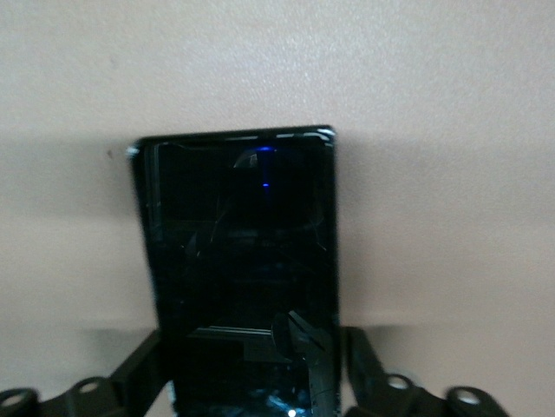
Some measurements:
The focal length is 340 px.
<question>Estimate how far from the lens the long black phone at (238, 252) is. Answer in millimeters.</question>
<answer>123 mm.</answer>
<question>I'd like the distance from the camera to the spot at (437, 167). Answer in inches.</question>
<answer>4.8 in.</answer>
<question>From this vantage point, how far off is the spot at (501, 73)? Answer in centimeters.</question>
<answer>11.3 cm.</answer>
